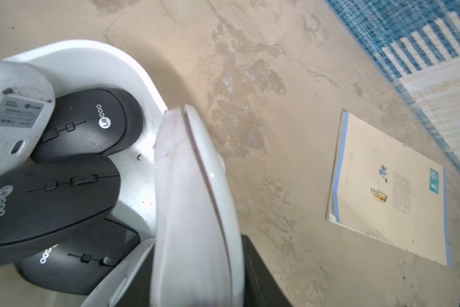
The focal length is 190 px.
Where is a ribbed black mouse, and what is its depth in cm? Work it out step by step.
Location: (45, 200)
Opposite edges: (22, 168), (54, 244)
Span in the image = √((54 − 22)² + (244 − 168)²) = 82 px
Actual span ≈ 5.7 cm
Depth = focal length × actual span / span in the image = 190 × 5.7 / 82 = 13.2 cm
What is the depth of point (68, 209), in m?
0.133
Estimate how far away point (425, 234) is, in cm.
32.7
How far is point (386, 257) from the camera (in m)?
0.295
